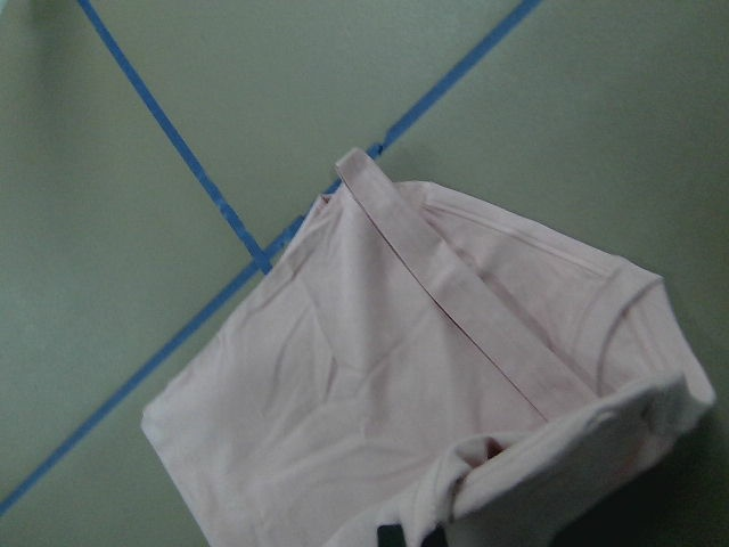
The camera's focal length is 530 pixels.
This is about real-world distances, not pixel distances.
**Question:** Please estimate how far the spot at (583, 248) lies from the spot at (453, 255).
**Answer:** 8.1 centimetres

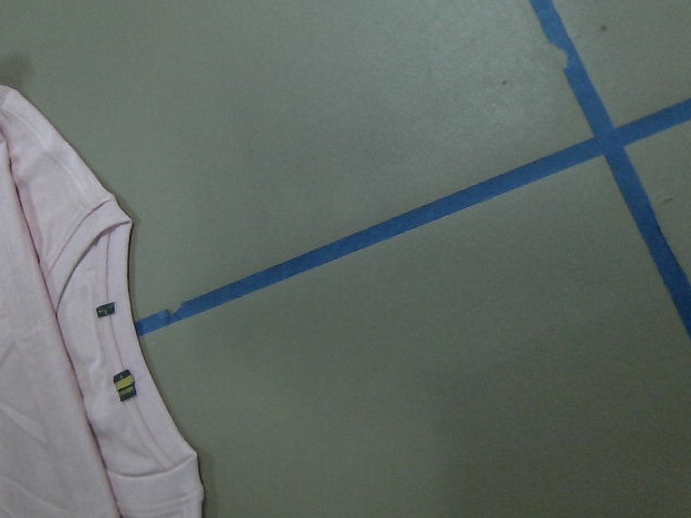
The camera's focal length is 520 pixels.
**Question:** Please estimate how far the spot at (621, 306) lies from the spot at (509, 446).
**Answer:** 8.6 centimetres

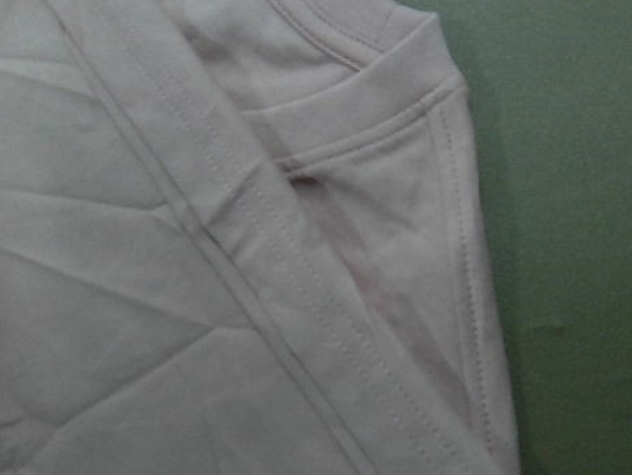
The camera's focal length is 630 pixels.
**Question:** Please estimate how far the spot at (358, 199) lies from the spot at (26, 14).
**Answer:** 13.2 centimetres

